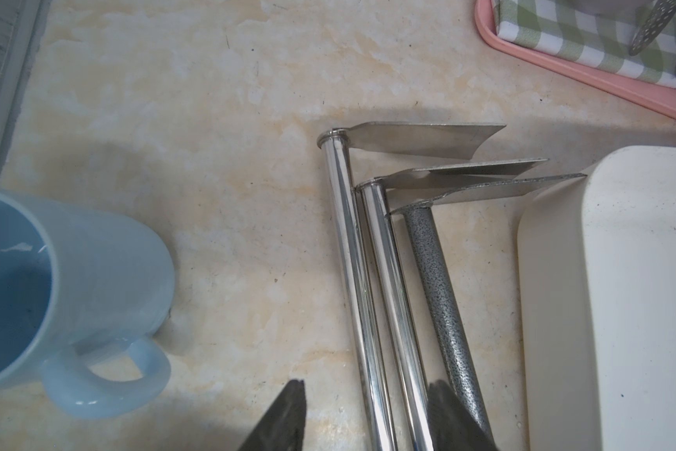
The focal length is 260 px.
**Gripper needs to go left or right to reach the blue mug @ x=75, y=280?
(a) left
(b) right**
(a)

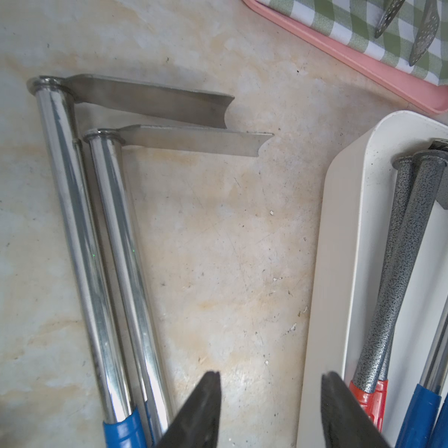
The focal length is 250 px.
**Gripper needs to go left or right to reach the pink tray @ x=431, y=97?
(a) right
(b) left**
(a)

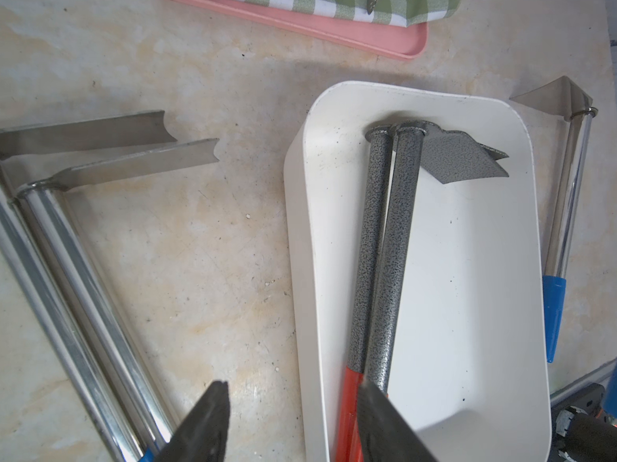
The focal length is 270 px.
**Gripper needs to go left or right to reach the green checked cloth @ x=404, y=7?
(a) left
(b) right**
(b)

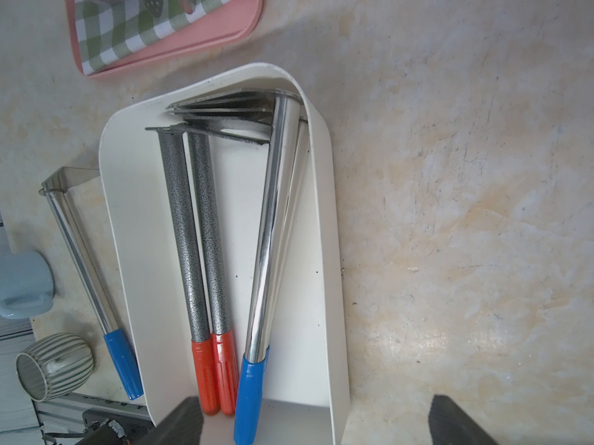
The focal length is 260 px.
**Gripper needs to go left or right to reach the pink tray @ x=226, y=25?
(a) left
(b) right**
(a)

